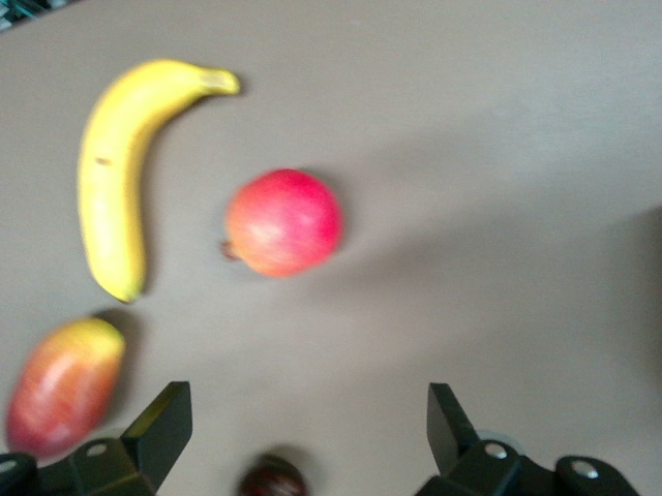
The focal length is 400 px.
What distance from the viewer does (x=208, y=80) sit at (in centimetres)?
28.4

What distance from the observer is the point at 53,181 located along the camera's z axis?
1.057 ft

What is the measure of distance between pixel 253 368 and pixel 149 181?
0.175 metres

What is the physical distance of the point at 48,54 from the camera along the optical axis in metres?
0.310

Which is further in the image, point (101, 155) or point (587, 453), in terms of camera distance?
point (587, 453)

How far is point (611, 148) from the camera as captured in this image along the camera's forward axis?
308 millimetres

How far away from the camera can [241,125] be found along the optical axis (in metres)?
0.313

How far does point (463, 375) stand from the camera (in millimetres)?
332

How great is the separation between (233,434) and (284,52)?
31.6 cm

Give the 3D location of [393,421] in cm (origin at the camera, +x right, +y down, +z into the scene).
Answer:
(5.0, 14.3, 33.7)

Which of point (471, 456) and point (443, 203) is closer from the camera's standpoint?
point (471, 456)

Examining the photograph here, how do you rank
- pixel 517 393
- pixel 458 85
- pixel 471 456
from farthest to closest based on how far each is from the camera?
pixel 517 393 → pixel 458 85 → pixel 471 456

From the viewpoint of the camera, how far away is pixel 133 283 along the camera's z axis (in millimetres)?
306

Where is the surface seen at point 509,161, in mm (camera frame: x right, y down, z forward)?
(136, -71, 311)

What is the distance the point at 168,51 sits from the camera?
308 mm

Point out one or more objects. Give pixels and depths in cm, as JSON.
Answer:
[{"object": "plain pinkish-red round fruit", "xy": [282, 222], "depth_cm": 24.9}, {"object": "red-yellow mango-like fruit", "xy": [64, 384], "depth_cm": 28.5}, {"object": "small dark fruit", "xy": [272, 479], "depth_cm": 30.3}]

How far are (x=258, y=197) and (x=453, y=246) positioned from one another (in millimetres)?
161

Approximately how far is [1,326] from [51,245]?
3.27 inches
